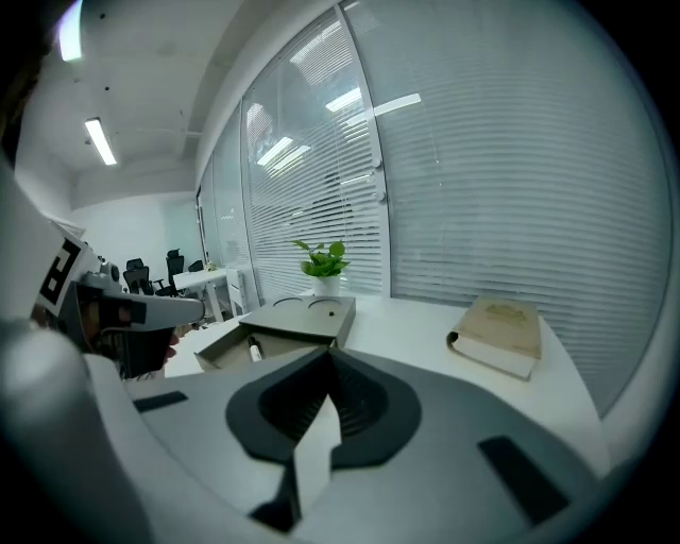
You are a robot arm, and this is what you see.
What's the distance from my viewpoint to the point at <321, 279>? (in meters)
0.491 m.
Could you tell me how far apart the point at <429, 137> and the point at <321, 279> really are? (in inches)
21.4 in.
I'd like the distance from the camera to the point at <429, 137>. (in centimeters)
33.8 cm.
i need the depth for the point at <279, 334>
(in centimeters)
34.7 cm.
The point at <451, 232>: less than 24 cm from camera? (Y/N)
N.
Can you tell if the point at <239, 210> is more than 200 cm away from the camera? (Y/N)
N.
